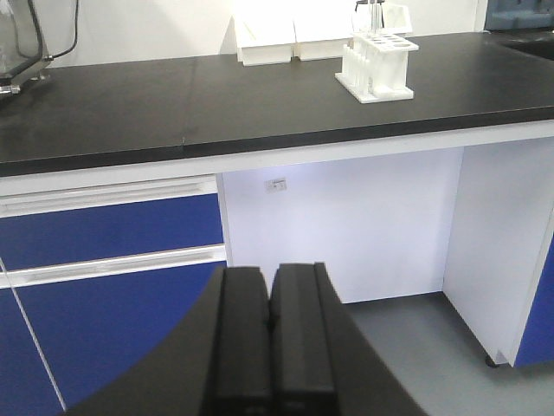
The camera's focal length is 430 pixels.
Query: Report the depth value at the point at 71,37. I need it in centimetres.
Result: approx. 125.1 cm
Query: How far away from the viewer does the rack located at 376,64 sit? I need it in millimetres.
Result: approx. 802 mm
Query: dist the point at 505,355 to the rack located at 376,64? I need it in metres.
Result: approx. 0.834 m
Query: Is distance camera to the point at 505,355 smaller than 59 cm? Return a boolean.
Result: false
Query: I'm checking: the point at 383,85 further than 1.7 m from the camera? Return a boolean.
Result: false
